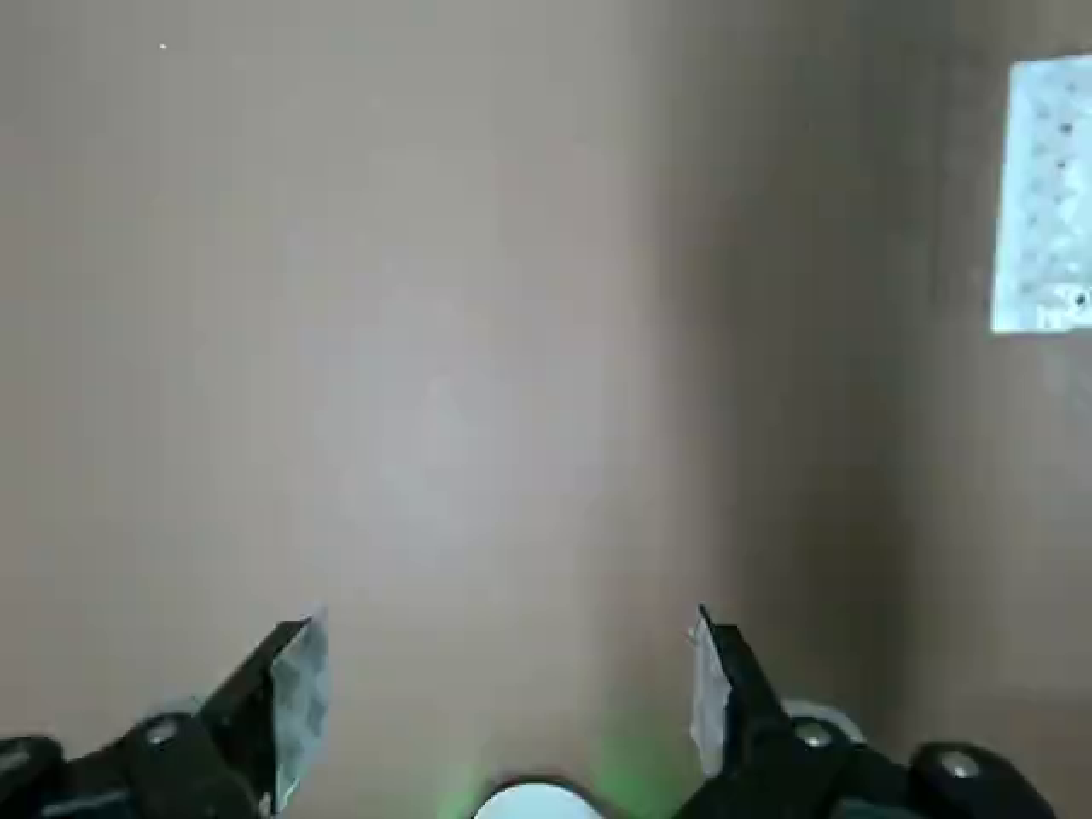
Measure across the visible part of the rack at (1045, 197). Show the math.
Real span ≈ 22.3 cm
Opposite edges: (1040, 60), (1040, 333)
Apparent span = 333 - 60 = 273 px
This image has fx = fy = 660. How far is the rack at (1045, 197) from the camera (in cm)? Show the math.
Depth = focal length * real span / apparent span = 660 * 22.3 / 273 = 53.9 cm
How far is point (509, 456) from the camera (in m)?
0.619
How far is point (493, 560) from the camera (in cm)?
64.3
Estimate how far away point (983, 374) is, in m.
0.593
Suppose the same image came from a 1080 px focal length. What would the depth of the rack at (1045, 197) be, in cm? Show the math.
Depth = focal length * real span / apparent span = 1080 * 22.3 / 273 = 88.2 cm
